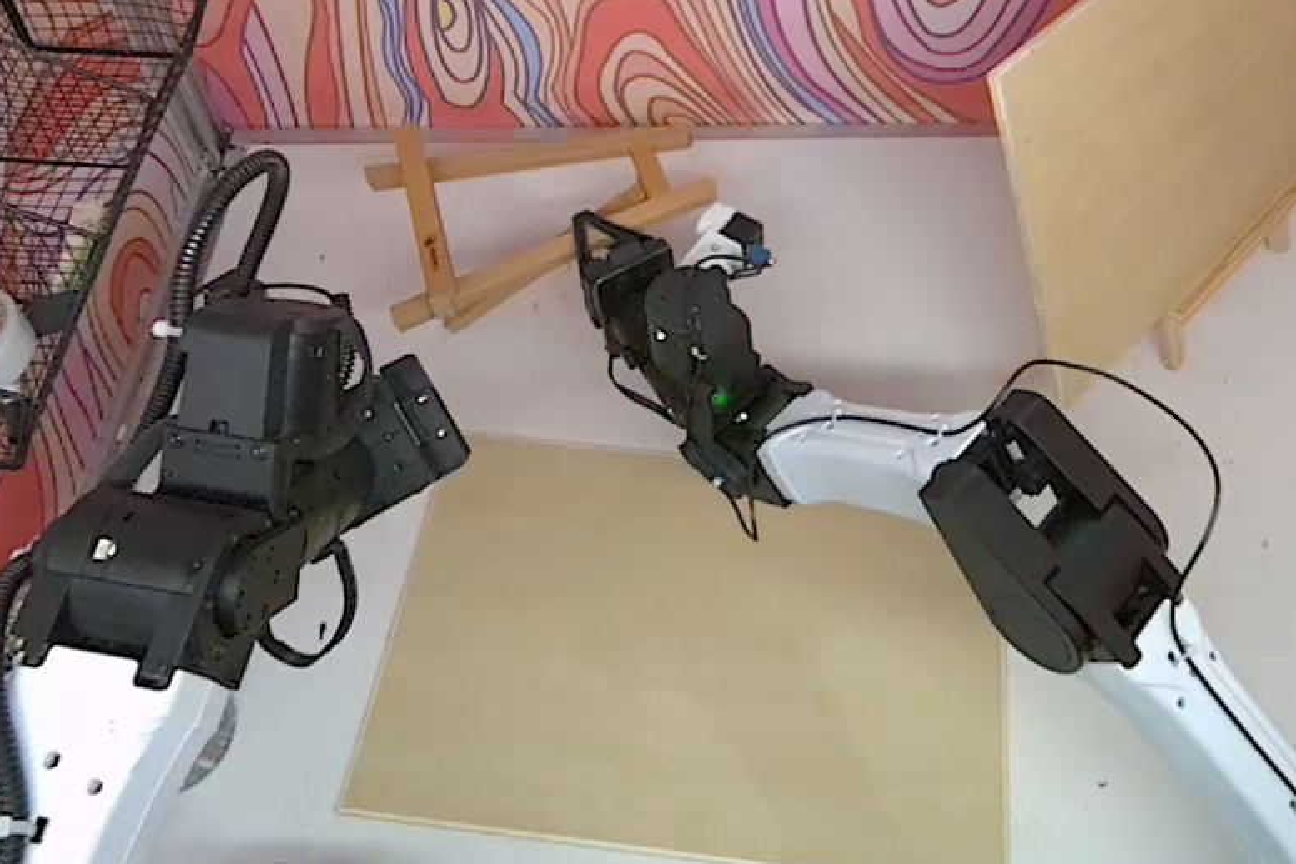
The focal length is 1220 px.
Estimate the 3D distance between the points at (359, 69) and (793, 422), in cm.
64.5
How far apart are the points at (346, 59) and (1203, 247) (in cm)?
81.1
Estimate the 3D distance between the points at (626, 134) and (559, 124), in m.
0.07
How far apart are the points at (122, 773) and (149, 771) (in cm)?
1.1
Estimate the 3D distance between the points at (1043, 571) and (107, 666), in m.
0.43
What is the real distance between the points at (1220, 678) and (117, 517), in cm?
54.5
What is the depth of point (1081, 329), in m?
0.88
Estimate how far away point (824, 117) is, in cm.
125.8
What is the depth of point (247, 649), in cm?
48.7
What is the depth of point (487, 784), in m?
1.29
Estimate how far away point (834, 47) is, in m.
1.19
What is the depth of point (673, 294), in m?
0.81
